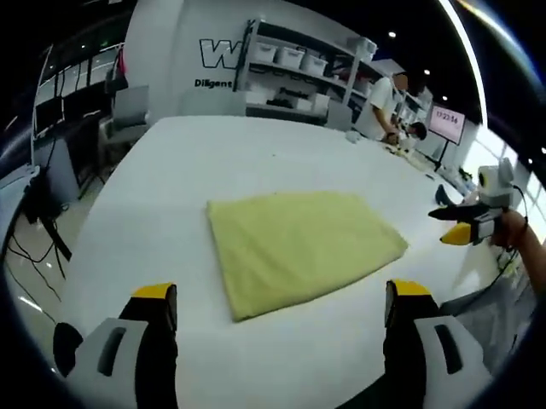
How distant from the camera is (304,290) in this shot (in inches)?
8.55

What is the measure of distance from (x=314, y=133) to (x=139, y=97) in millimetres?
1927

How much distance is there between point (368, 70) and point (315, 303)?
3.383 meters

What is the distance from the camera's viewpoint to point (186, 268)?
206 millimetres

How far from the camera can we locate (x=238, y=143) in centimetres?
58.5

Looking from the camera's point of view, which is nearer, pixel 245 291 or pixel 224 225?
pixel 245 291

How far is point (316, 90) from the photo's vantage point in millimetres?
2591

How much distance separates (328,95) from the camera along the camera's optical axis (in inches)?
104.92

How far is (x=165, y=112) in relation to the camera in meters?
1.902

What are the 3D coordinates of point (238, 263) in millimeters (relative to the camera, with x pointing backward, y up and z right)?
(-231, -80, -52)

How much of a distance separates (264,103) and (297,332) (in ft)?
7.360

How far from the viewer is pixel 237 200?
336 mm

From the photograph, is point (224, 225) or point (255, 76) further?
point (255, 76)

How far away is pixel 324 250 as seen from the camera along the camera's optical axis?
28.0 centimetres

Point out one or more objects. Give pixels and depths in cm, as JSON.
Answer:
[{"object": "yellow garment", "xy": [303, 243], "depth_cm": 28.5}, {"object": "white table", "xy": [171, 170], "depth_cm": 37.9}, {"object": "person", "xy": [380, 106], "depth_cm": 125.6}]

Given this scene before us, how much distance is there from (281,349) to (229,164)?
1.387 feet

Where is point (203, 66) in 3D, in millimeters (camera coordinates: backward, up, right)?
(-1756, 1867, -994)

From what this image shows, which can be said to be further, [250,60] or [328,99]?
[328,99]
